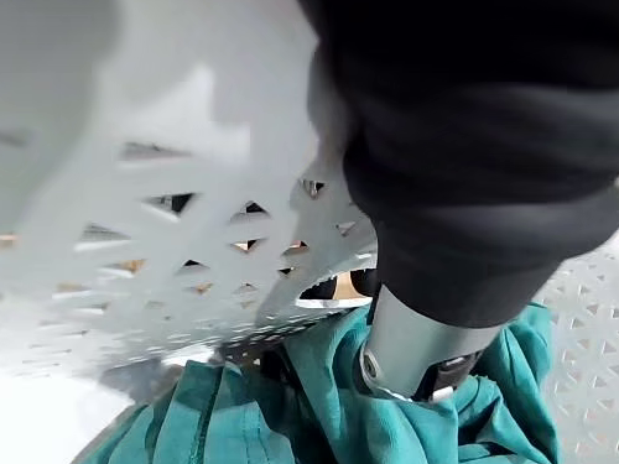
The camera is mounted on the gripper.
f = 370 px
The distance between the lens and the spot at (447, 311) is 7.1 cm.
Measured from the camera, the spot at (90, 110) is 4.9 cm away.
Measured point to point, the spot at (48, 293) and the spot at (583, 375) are 22.7 cm apart.
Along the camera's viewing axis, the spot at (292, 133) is 5.9 cm out.
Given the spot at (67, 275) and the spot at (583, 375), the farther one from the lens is the spot at (583, 375).
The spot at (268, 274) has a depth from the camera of 9.3 cm.
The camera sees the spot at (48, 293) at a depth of 8.3 cm.
